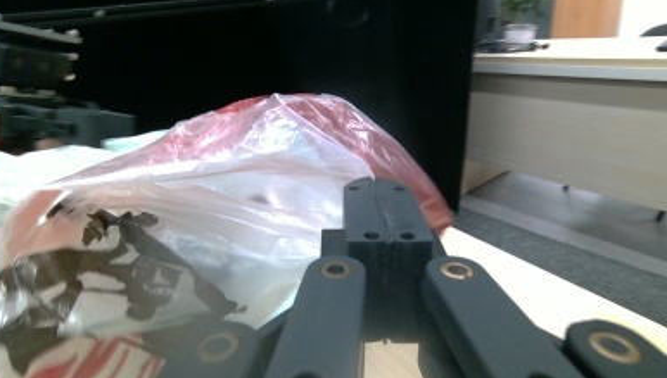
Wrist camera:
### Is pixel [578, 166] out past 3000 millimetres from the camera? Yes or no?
no

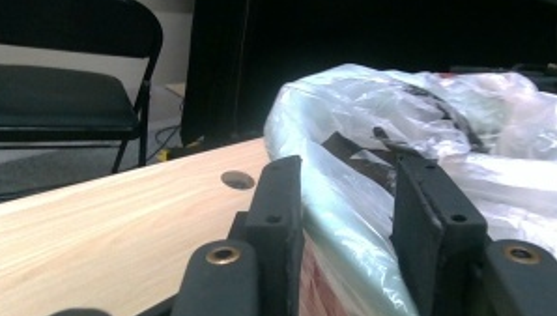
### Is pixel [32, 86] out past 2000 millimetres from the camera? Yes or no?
no

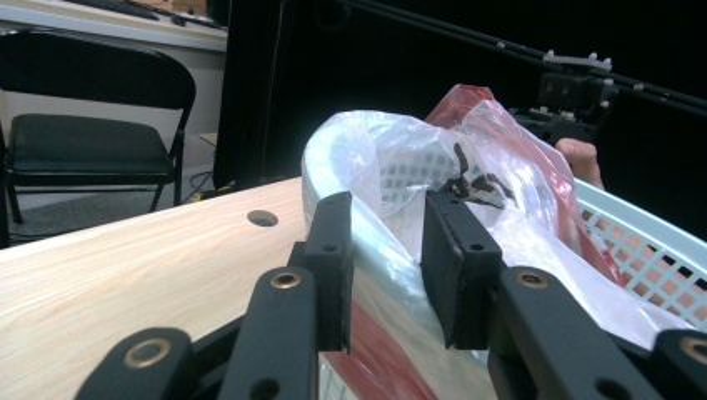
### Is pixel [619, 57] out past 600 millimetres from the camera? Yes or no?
yes

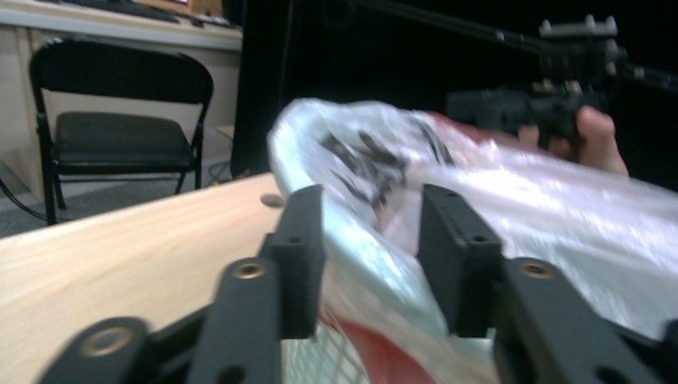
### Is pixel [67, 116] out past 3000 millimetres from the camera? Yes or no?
no

